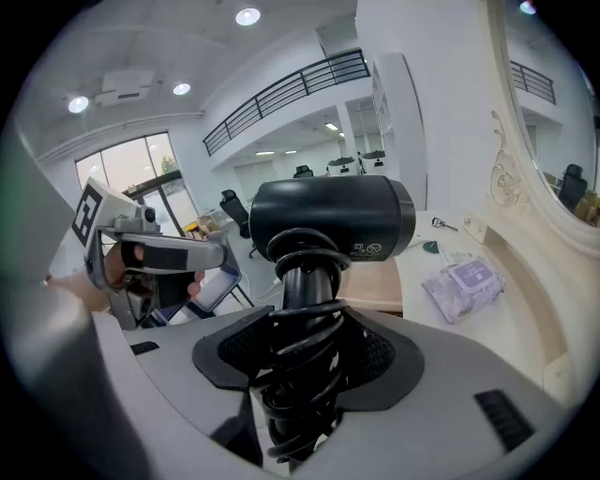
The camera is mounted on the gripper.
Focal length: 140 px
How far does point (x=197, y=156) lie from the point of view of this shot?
4.14 metres.
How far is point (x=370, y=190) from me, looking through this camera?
0.11 metres.
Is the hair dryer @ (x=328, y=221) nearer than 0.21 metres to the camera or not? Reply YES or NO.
YES.
